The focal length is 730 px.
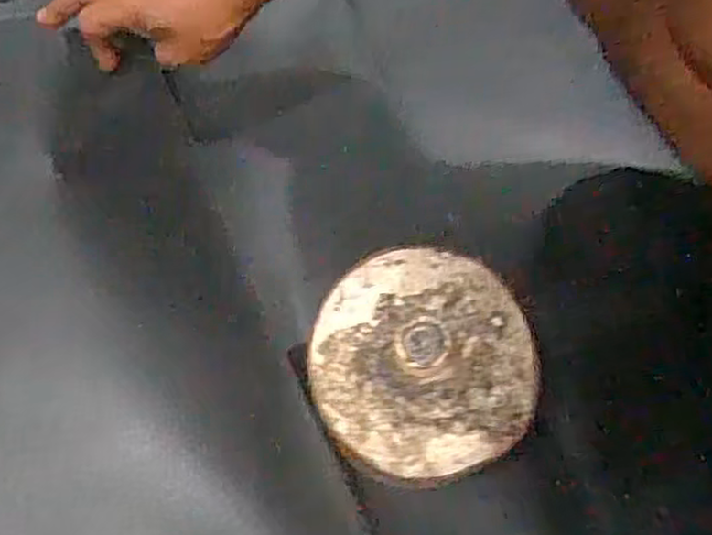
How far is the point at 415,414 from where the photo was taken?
1.450 ft

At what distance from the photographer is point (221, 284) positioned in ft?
2.16

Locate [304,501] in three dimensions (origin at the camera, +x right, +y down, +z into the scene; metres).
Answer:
(-0.044, 0.198, 0.619)

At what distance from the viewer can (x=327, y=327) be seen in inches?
18.18

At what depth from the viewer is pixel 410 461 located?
435mm

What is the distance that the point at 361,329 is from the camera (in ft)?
1.51

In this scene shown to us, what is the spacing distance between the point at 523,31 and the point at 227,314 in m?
0.35

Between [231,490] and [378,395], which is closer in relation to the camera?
[378,395]

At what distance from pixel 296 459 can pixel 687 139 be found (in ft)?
1.33

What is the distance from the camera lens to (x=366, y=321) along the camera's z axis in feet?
1.52

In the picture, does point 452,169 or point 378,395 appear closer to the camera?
point 378,395

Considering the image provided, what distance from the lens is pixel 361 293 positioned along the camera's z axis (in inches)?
18.55

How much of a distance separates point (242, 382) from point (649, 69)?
0.42 m

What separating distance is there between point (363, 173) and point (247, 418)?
0.787 ft

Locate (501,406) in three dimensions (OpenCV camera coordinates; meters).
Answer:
(0.088, 0.084, 0.442)

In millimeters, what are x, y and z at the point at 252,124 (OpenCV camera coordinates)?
(-91, -126, 644)

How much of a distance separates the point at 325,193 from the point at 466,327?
0.805 feet

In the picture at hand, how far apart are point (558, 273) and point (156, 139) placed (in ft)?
1.21

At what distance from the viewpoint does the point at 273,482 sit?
62.5cm

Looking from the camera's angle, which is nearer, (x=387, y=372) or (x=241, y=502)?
(x=387, y=372)

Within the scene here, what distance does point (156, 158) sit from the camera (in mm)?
642
